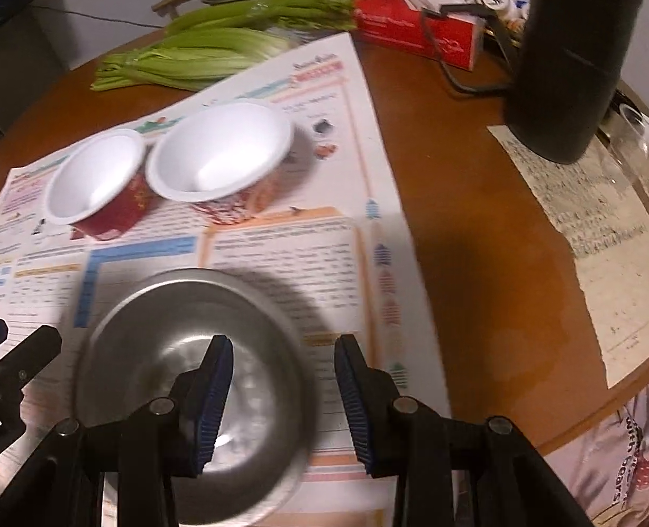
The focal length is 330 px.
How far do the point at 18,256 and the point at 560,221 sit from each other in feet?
1.758

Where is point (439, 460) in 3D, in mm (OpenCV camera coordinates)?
(27, 43, 59)

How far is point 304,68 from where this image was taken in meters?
0.266

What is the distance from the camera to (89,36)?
33.57 inches

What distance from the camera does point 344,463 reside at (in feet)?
0.507

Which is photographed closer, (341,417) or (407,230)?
(341,417)

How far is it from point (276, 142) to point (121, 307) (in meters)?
0.148

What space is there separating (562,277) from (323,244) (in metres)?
0.184

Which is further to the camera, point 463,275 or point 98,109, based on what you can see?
point 98,109

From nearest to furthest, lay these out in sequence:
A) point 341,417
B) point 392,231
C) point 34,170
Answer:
point 341,417
point 392,231
point 34,170

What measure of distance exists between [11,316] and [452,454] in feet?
1.195

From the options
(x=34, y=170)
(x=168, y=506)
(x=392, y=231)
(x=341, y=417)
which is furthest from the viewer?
(x=34, y=170)

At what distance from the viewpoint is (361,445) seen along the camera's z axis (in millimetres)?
77

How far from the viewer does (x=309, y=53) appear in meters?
0.257

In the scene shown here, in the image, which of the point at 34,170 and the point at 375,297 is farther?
the point at 34,170

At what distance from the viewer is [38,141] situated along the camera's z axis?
0.357m

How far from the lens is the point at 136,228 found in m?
0.240

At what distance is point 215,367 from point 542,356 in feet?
0.652

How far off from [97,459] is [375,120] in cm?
29.3

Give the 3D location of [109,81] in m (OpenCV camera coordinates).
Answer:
(-0.337, -0.298, 0.378)

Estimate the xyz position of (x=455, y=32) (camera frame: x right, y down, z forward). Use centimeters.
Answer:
(15.7, -25.7, 27.7)

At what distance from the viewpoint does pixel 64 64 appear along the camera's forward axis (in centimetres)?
91.7

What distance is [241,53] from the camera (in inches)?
10.89
